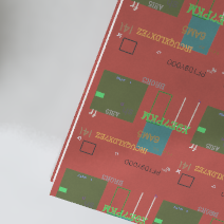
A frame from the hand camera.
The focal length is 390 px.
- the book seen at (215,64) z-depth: 0.211 metres
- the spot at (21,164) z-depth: 0.232 metres
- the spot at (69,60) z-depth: 0.220 metres
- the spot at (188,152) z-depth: 0.222 metres
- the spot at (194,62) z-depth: 0.209 metres
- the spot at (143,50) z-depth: 0.204 metres
